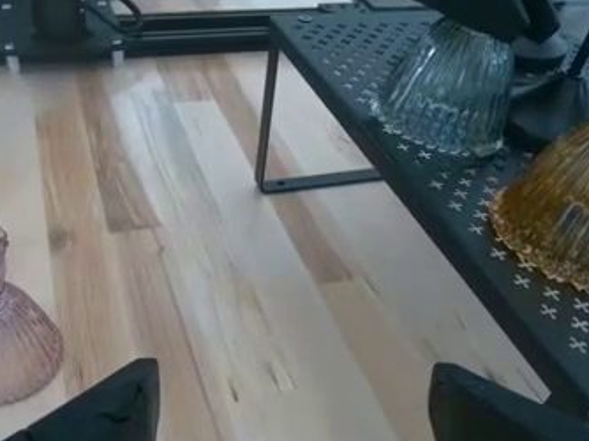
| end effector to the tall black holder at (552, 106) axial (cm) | 20.9 |
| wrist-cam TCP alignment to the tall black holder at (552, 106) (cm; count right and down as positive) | (14.6, -4.0) |
